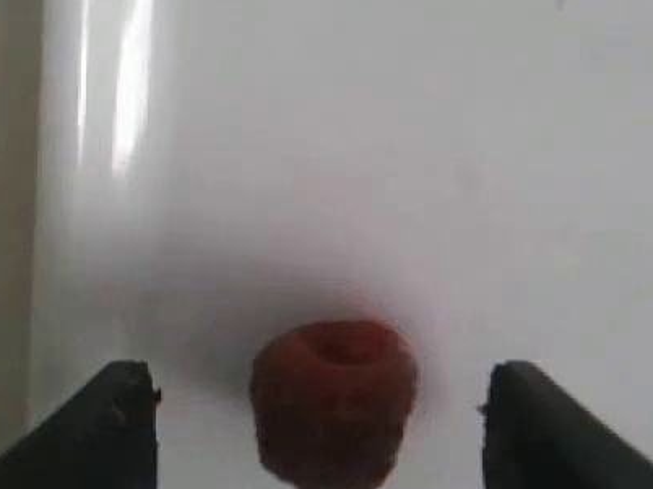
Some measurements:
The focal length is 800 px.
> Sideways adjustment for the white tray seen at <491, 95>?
26 millimeters to the right.
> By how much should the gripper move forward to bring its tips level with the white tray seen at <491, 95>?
About 22 millimeters.
